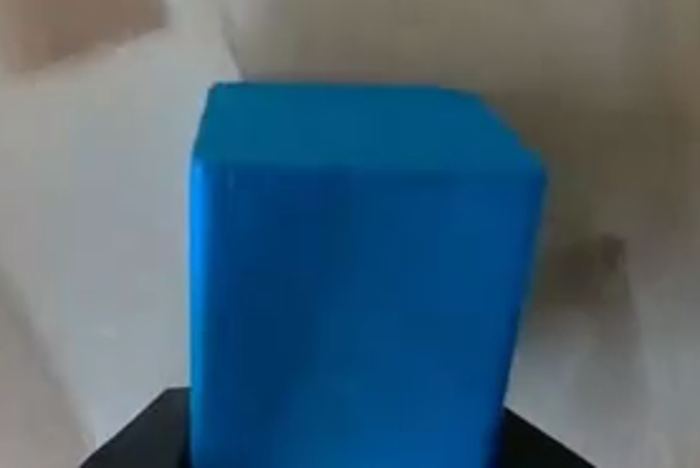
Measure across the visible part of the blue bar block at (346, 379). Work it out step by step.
Physical size ≈ 2.8 cm
Edges: (190, 379), (506, 379)
Size in the image = 506 − 190 = 316 px
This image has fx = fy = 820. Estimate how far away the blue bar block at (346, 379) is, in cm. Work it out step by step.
Depth = focal length × physical size ÷ size in the image = 820 × 2.8 ÷ 316 = 7.3 cm
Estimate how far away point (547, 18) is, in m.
0.086
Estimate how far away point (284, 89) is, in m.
0.087
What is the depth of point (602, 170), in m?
0.092
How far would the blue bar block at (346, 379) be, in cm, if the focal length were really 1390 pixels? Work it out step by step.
Depth = focal length × physical size ÷ size in the image = 1390 × 2.8 ÷ 316 = 12.3 cm
